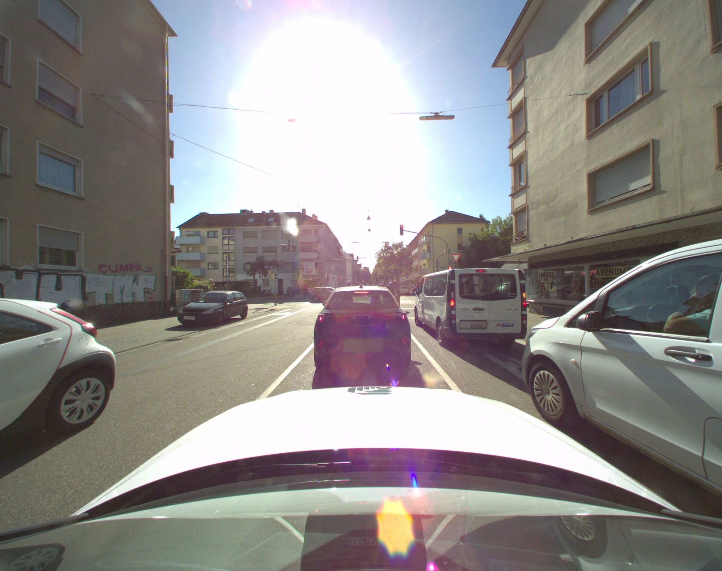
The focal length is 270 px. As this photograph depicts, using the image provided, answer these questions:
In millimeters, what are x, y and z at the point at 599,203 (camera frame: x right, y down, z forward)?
(8499, -2871, 9829)

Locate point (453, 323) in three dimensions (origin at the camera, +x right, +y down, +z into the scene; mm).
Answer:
(2041, 902, 6281)

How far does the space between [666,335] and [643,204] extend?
30.1 ft

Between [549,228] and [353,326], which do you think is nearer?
[353,326]

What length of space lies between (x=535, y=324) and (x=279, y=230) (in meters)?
48.3

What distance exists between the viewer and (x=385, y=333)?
185 inches

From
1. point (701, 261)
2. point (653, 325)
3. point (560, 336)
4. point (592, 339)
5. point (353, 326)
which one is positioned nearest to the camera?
point (701, 261)

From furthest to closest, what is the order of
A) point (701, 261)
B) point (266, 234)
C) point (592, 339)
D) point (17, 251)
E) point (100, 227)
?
point (266, 234) > point (100, 227) > point (17, 251) > point (592, 339) > point (701, 261)

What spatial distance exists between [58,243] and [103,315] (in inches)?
389

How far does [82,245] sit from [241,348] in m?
8.95

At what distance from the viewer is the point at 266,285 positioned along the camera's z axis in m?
47.6

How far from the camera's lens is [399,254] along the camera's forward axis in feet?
180

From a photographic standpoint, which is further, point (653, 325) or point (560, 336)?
point (560, 336)

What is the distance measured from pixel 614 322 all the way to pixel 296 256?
1870 inches

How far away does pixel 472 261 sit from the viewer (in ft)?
137

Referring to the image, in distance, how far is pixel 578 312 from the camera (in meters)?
2.51

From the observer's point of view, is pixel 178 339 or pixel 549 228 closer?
pixel 178 339

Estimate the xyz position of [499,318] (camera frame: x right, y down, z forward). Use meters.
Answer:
(3.07, 0.79, 6.23)

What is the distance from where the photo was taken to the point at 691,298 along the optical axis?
169cm

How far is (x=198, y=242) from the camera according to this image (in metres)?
46.3

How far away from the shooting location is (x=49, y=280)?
30.4 feet

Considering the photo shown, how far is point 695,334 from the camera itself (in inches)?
68.3

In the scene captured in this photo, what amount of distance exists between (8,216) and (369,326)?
1180cm
